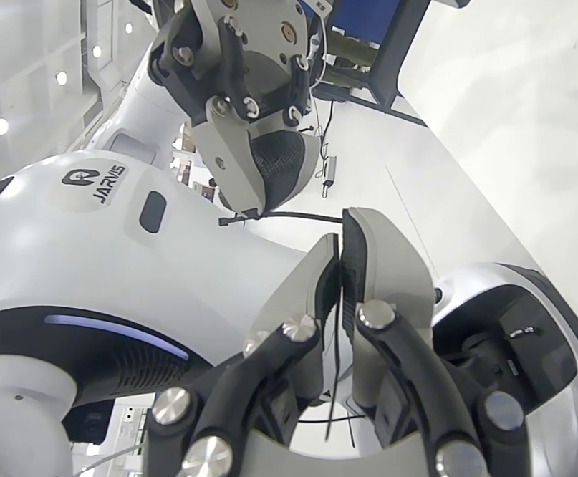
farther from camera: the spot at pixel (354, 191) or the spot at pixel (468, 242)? The spot at pixel (354, 191).
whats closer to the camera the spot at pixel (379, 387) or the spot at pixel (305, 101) The spot at pixel (379, 387).
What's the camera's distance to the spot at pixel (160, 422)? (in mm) 71 mm.
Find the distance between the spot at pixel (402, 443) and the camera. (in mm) 61 mm.
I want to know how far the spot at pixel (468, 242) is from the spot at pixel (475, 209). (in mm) 130 mm.
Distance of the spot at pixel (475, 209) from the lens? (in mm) 1240 mm.
